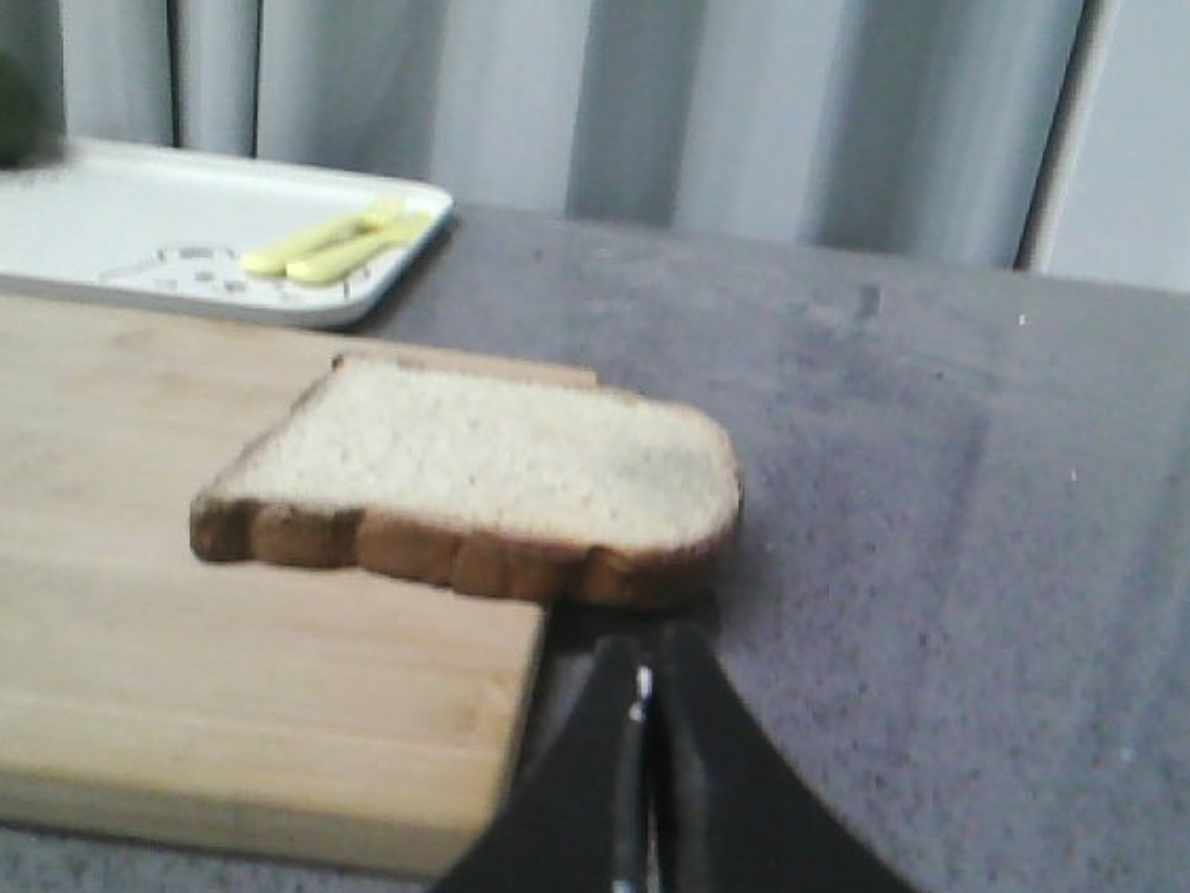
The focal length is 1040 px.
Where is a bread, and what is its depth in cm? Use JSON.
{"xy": [486, 486], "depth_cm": 28.9}
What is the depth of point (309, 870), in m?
0.203
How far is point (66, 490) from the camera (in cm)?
28.9
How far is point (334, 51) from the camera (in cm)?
71.8
